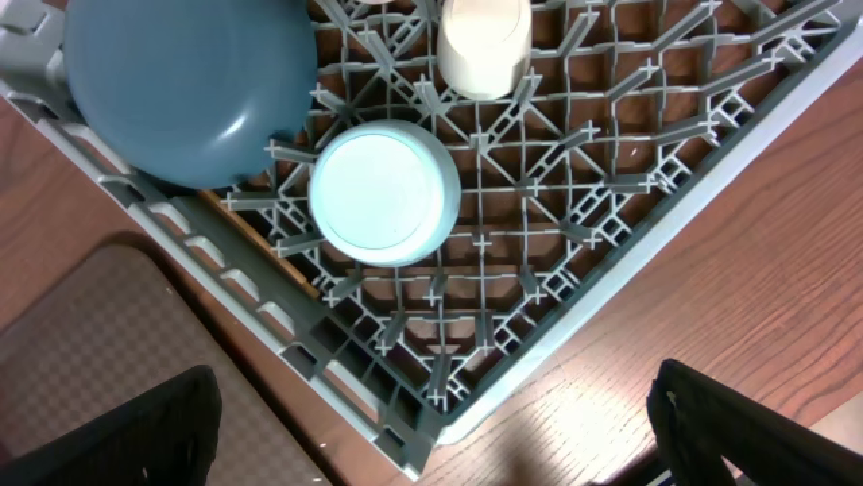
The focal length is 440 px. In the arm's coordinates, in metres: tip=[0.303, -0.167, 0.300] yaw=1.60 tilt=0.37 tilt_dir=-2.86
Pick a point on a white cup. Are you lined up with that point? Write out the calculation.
White cup: at (483, 35)
Where the gripper would land: (462, 256)
Gap right in the image ≈ 0.014 m
Gap up in the image ≈ 0.154 m
Image right, in the arm's axes = (cos(yaw), sin(yaw)) = (cos(1.60), sin(1.60)) = (-0.029, 1.000)
Image up, in the arm's axes = (-sin(yaw), cos(yaw)) = (-1.000, -0.029)
Move = gap right × image right + gap up × image up = 0.014 × (-0.029, 1.000) + 0.154 × (-1.000, -0.029) = (-0.154, 0.010) m
Target = tip + move = (0.303, -0.167) + (-0.154, 0.010) = (0.149, -0.157) m
Length of the move = √((-0.154)² + 0.010²) = 0.154 m
Lined up (within 0.02 m)? 0.154 ≥ 0.02, so no
